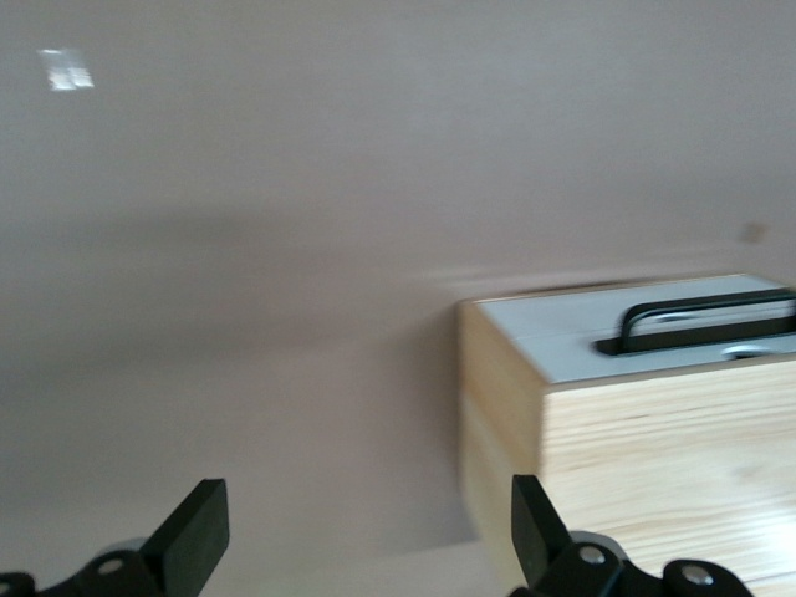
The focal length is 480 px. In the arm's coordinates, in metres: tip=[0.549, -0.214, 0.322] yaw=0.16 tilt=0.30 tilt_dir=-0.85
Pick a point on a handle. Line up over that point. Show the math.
Handle: pixel (741, 299)
Where the gripper would land: (335, 259)
Offset right in the picture ≈ 0.312 m
Offset up in the picture ≈ -0.015 m
Picture right, in the arm's axes = (cos(yaw), sin(yaw)) = (cos(0.16), sin(0.16)) = (0.987, 0.159)
Picture up, in the arm's axes = (-sin(yaw), cos(yaw)) = (-0.159, 0.987)
Move = offset right × picture right + offset up × picture up = 0.312 × (0.987, 0.159) + (-0.015) × (-0.159, 0.987) = (0.310, 0.035) m
Target = tip + move = (0.549, -0.214) + (0.310, 0.035) = (0.859, -0.179) m
Length of the move = √(0.310² + 0.035²) = 0.312 m
Lined up before the move (within 0.02 m)? 0.312 ≥ 0.02, so no
